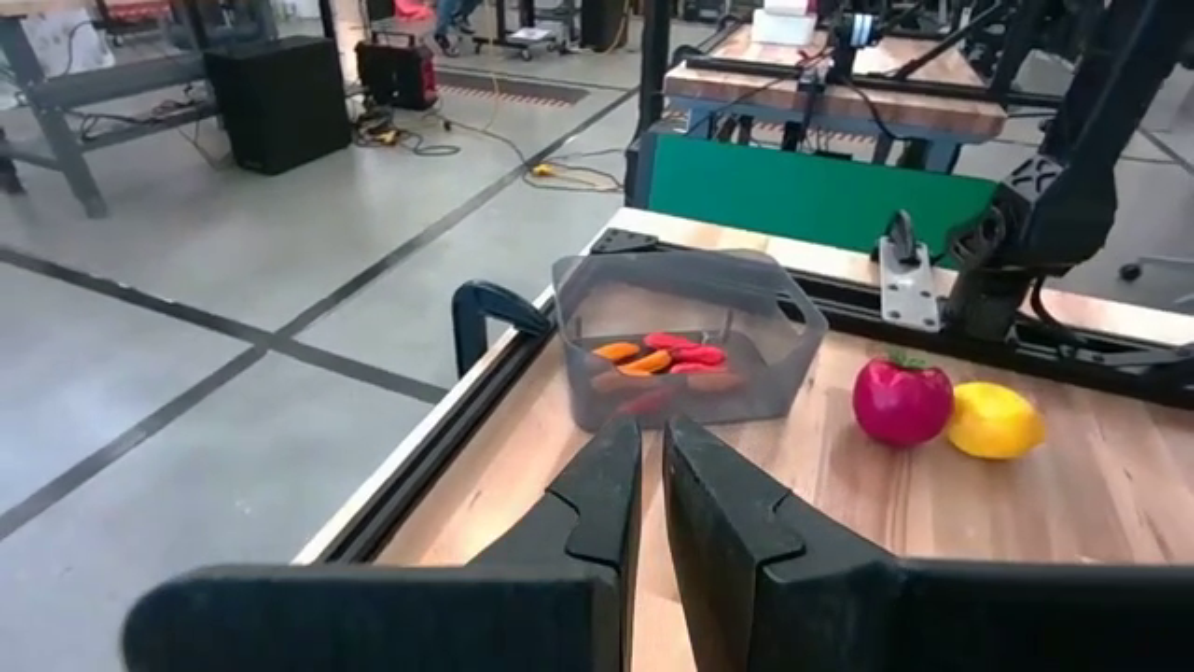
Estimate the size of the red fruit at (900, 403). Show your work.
Real size ≈ 6.3 cm
Edge pixels: (888, 445), (913, 363)
Size in pixels = √((913 − 888)² + (445 − 363)²) = 86 px
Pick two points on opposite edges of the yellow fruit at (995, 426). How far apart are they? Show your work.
Real size ≈ 5.3 cm
Edge pixels: (995, 385), (995, 458)
Size in pixels = 458 − 385 = 73 px
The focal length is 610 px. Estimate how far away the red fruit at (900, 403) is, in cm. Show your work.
Distance from the camera = focal length × real size ÷ size in pixels = 610 × 6.3 ÷ 86 = 44.7 cm
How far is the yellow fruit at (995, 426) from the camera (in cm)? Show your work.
Distance from the camera = focal length × real size ÷ size in pixels = 610 × 5.3 ÷ 73 = 44.3 cm
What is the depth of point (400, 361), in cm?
189.9
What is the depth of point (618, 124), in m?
3.983
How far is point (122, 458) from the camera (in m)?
1.549
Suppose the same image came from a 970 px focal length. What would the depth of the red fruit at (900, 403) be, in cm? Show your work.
Distance from the camera = focal length × real size ÷ size in pixels = 970 × 6.3 ÷ 86 = 71.1 cm
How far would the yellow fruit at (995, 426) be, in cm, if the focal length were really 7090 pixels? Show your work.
Distance from the camera = focal length × real size ÷ size in pixels = 7090 × 5.3 ÷ 73 = 514.8 cm
